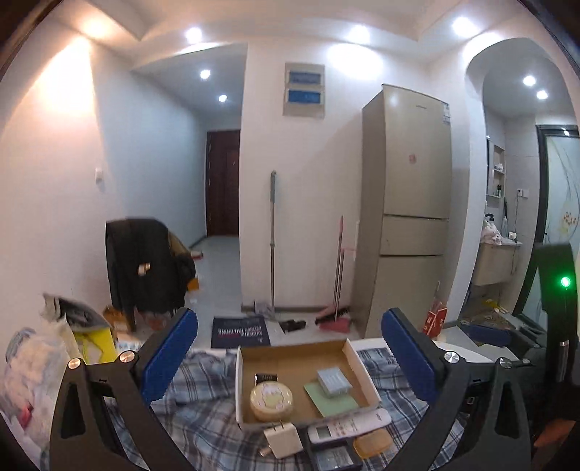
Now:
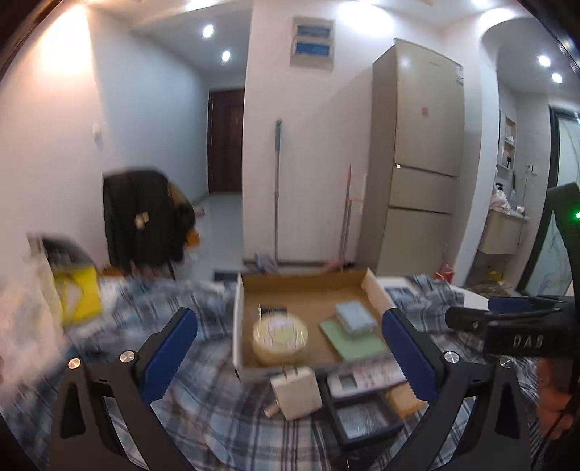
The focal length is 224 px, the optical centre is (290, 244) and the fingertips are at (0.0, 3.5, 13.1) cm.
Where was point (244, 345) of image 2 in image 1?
[244, 405]
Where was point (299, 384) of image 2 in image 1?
[285, 435]
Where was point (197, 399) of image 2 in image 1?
[210, 443]
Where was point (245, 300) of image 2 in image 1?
[243, 368]
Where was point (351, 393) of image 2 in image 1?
[326, 440]
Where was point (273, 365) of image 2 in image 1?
[265, 421]
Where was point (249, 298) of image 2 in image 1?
[246, 366]
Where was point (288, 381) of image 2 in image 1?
[277, 433]
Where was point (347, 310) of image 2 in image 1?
[326, 376]
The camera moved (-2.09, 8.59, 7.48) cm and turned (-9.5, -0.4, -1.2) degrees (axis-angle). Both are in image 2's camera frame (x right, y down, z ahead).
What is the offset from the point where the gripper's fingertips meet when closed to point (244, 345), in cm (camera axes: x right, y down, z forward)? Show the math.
Same point in image 1: (244, 405)
Lens distortion: too large to triangulate
Depth by eye ≈ 28.9 cm
Right of the camera ≈ -6.4 cm
Down from the camera ≈ 14.3 cm
From the fingertips = (right, down, depth) − fingertips = (-6.4, 14.3, 28.9) − (0.0, 3.5, 13.1) = (-6.4, 10.8, 15.8) cm
Between the fingers? no
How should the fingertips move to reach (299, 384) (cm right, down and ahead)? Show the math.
Same point in image 1: (285, 435)
Lens distortion: too large to triangulate
Depth by eye ≈ 20.1 cm
Right of the camera ≈ 1.0 cm
Down from the camera ≈ 14.7 cm
From the fingertips = (right, down, depth) − fingertips = (1.0, 14.7, 20.1) − (0.0, 3.5, 13.1) = (1.0, 11.2, 7.0) cm
Between the fingers? no
